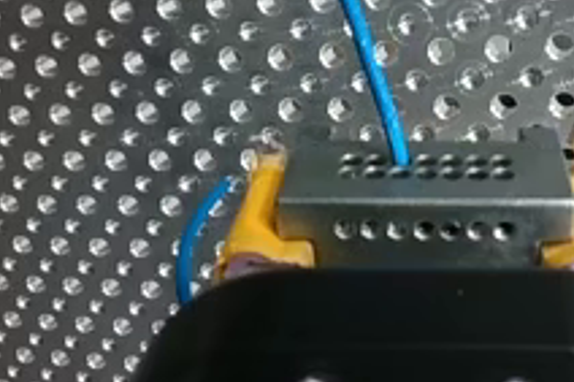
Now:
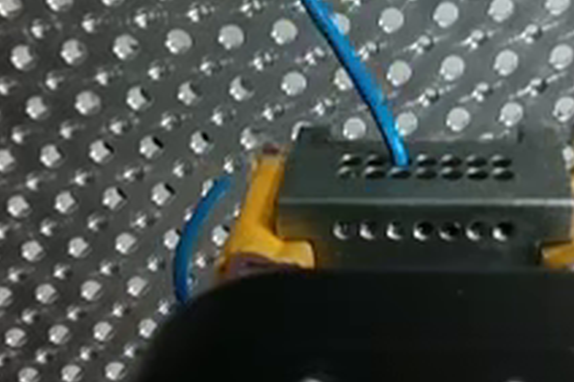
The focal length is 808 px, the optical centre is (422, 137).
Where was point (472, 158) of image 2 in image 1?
on the gripper
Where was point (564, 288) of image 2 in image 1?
on the gripper
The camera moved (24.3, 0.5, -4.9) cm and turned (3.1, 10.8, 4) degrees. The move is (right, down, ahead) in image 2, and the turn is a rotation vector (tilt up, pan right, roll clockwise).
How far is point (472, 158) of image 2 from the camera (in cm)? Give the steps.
Same point in image 1: it moves with the camera, so can't triangulate
Estimated depth ≈ 12.7 cm
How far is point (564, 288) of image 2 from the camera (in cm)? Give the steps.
Same point in image 1: it moves with the camera, so can't triangulate
Estimated depth ≈ 8.6 cm
